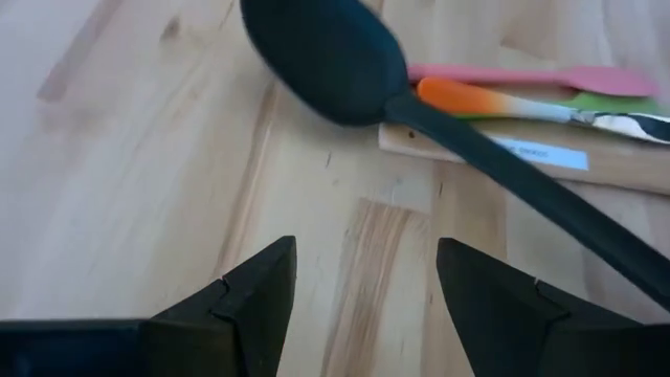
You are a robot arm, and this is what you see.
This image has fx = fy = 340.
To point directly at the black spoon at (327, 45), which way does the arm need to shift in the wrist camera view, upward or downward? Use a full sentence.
The gripper, to aim squarely at the black spoon at (327, 45), must move in the image up.
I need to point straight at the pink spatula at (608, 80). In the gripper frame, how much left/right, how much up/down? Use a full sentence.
The alignment correction needed for the pink spatula at (608, 80) in the gripper's frame is 0.182 metres right and 0.048 metres up.
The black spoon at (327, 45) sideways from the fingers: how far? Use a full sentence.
Centering the tool tip on the black spoon at (327, 45) calls for a sideways translation of 0.016 metres left.
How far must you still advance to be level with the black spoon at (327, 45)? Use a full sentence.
The forward distance from the fingertips along the gripper's axis to the black spoon at (327, 45) is 0.098 metres.
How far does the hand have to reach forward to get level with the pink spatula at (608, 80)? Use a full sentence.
The forward offset of the pink spatula at (608, 80) from the gripper's fingertips along the gripper's pointing direction is 0.156 metres.
